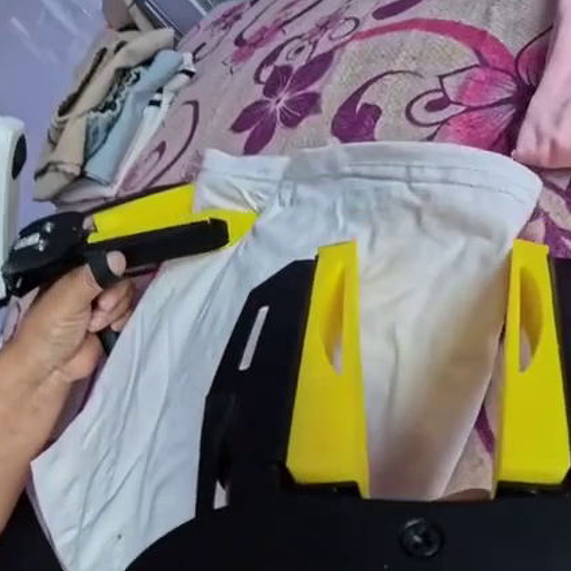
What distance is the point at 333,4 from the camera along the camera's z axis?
0.421 m

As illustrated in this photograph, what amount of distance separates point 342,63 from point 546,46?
19.1 cm

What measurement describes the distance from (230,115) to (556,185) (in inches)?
15.39

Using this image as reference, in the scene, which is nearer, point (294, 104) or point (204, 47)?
point (294, 104)

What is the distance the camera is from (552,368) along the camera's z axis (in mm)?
64

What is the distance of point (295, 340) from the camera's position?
3.56 inches

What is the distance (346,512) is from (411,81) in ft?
0.934

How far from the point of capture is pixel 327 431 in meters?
0.071

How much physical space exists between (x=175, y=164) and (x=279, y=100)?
0.596 ft

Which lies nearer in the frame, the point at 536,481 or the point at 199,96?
the point at 536,481

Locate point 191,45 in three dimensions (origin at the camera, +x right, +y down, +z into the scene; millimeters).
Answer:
(-264, -551, 821)

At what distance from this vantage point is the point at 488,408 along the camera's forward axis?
0.133 meters

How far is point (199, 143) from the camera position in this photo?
470mm

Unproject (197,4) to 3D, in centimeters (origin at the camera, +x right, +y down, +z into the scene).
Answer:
(-58.7, -142.2, 172.9)

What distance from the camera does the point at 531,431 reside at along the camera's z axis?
0.057 m

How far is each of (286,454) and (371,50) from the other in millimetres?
343

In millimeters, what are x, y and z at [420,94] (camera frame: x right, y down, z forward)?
(90, -137, 239)

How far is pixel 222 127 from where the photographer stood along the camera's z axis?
0.441m

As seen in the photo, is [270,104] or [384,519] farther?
[270,104]

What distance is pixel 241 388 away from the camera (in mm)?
84

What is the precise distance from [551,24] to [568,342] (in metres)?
0.259

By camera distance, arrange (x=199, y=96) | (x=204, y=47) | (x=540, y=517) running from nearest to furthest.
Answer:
(x=540, y=517) → (x=199, y=96) → (x=204, y=47)

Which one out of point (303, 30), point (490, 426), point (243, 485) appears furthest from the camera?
point (303, 30)
